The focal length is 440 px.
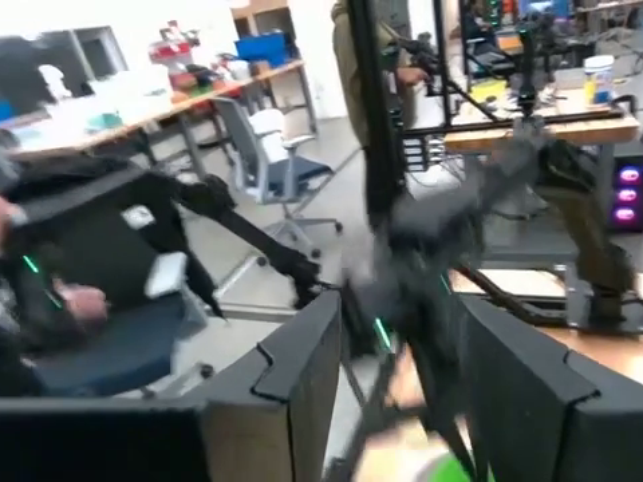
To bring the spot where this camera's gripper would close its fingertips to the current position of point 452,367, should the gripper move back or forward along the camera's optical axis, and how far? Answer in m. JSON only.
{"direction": "forward", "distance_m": 0.272}

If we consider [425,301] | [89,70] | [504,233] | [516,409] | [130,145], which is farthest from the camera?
[89,70]

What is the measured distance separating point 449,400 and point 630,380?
1.163ft

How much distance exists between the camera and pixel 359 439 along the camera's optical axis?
654 millimetres

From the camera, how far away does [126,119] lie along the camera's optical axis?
3.354 meters

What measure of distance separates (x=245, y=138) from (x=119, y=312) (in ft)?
5.169

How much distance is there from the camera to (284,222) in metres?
3.117

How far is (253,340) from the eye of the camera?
2322 millimetres

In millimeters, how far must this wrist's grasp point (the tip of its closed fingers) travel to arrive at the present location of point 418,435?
606

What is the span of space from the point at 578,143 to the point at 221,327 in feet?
6.611

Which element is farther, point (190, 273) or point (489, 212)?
point (190, 273)

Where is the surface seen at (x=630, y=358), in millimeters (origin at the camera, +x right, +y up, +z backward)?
(497, -189, -650)

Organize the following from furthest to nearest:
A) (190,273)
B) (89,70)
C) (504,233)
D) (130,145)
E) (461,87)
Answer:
1. (89,70)
2. (130,145)
3. (504,233)
4. (461,87)
5. (190,273)

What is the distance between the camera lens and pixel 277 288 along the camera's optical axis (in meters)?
2.732

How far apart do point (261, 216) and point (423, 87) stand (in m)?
1.926

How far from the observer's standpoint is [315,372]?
0.076 m

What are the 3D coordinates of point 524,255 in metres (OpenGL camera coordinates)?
(0.991, -0.068, -2.028)

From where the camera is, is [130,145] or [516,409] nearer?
[516,409]

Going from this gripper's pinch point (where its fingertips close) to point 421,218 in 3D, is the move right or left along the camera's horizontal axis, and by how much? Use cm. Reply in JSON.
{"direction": "right", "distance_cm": 6.9}

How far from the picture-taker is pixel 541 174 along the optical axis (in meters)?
0.458

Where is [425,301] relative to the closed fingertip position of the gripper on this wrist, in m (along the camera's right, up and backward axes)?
(0.069, -0.034, -0.257)

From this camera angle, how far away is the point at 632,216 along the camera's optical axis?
2232mm

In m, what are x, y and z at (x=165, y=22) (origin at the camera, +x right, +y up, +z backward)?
(-1.760, 2.493, -5.078)

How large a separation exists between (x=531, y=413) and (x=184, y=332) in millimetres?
1721

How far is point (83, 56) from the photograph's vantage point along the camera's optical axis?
15.503 ft

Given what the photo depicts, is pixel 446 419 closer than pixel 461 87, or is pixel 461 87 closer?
pixel 446 419

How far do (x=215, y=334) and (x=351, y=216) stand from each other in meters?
1.368
